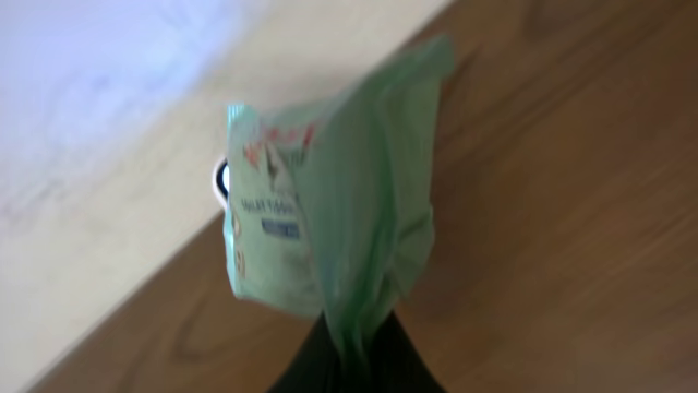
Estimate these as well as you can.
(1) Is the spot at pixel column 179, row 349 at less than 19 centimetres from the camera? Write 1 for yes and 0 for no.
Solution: 0
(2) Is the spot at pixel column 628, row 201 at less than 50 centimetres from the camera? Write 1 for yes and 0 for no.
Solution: 1
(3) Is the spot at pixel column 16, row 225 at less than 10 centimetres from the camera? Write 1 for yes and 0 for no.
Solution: 0
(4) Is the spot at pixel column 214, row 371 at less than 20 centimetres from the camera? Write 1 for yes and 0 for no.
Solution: 0
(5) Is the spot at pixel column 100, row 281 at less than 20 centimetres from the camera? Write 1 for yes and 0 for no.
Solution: 0
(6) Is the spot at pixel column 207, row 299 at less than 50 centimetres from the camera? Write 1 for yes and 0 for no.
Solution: 1
